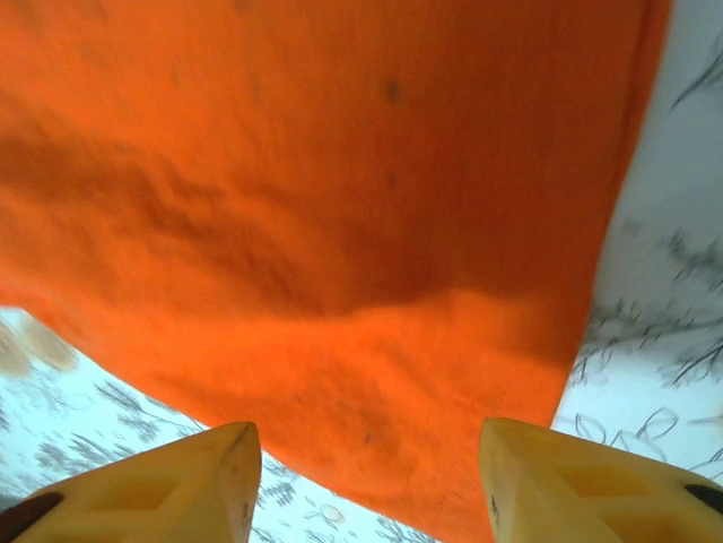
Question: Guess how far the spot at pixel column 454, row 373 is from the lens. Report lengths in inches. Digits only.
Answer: 4.7

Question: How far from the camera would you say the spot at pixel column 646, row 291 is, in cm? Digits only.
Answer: 9.7

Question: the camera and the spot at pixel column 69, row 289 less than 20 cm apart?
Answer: yes

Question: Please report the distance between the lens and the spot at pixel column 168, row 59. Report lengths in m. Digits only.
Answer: 0.111

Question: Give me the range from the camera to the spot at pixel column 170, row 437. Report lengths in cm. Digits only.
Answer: 18.7

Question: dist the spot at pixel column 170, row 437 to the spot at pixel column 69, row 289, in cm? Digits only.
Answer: 7.5

